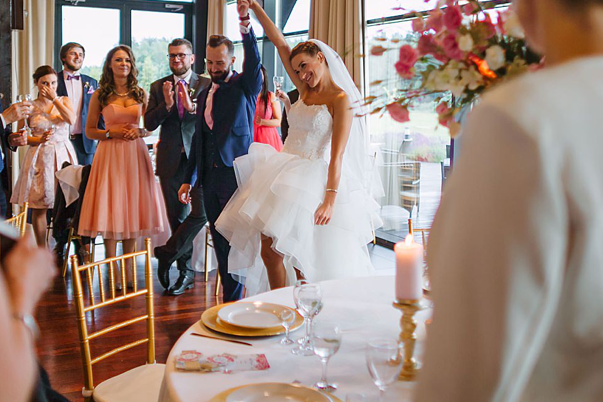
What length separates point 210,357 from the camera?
162 cm

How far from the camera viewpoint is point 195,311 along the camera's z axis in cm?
435

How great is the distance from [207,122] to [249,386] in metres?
2.91

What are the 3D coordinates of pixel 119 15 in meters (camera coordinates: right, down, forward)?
(-2.27, -2.30, 8.18)

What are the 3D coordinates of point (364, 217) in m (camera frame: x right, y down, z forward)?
(0.30, 0.07, 3.28)

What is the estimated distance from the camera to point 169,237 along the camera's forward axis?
4.88 meters

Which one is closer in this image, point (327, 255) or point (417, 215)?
point (327, 255)

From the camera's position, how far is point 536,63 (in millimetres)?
1397

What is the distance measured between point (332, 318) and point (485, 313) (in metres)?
1.26

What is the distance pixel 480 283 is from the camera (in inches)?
27.1

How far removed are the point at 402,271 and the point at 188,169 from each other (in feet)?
9.87

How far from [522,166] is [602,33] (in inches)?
8.2

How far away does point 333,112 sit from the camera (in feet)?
11.1

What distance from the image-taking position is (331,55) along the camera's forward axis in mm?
3618

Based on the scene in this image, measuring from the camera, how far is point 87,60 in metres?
8.05

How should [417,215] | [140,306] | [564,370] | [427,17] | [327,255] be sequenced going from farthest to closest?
1. [417,215]
2. [140,306]
3. [327,255]
4. [427,17]
5. [564,370]

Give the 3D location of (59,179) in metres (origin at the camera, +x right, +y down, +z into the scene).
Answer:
(-1.75, -0.16, 4.82)

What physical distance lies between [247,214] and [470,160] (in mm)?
2564

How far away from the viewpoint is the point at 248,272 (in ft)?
11.9

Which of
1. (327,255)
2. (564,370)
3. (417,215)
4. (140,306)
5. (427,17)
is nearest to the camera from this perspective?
(564,370)

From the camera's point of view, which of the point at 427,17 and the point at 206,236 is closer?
the point at 427,17

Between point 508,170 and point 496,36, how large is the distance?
81 cm

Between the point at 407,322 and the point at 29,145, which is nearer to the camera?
the point at 407,322
